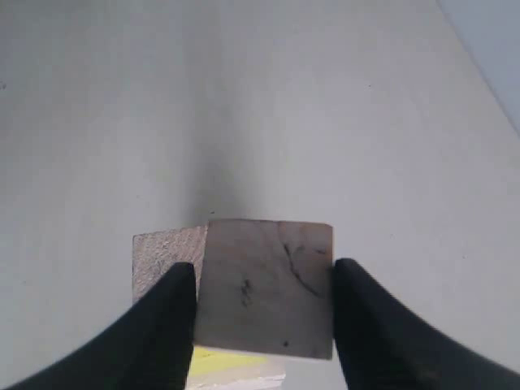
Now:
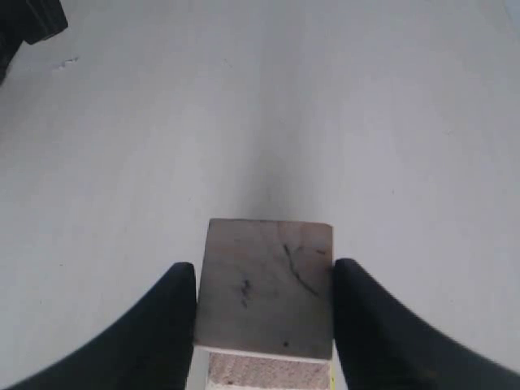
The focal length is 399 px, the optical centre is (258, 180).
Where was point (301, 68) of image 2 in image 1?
[225, 53]
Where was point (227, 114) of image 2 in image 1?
[161, 111]
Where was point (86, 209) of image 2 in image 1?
[40, 227]
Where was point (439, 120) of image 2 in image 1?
[359, 76]
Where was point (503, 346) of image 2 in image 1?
[443, 265]
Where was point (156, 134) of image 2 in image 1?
[95, 144]
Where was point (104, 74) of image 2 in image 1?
[34, 97]
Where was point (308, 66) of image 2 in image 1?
[230, 49]
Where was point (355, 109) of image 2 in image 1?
[281, 81]
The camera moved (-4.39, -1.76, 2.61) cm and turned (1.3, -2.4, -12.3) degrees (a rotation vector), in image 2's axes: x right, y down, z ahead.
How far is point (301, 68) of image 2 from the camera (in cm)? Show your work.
Match in image 1: (225, 53)
Lens distortion: small
With the camera's turn undone = (225, 53) rotated by (-1.3, 2.4, 12.3) degrees = (268, 61)
Disparity in x = 268 − 301 = -33 px
Pixels from centre = 268 − 258 = 10 px
Depth = (focal length × move right − pixels from centre × move ahead) ÷ disparity = (399 × (-4.39) − 10 × 2.61) ÷ (-33) = (-1751.61 − 26.1) ÷ (-33) = -1777.71 ÷ (-33) = 53.9 cm
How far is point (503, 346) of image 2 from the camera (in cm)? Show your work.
Match in image 1: (443, 265)
Lens distortion: small
With the camera's turn undone = (443, 265) rotated by (-1.3, 2.4, 12.3) degrees = (441, 317)
Disparity in x = 441 − 503 = -62 px
Pixels from centre = 441 − 258 = 183 px
Depth = (focal length × move right − pixels from centre × move ahead) ÷ disparity = (399 × (-4.39) − 183 × 2.61) ÷ (-62) = (-1751.61 − 477.63) ÷ (-62) = -2229.24 ÷ (-62) = 36.0 cm
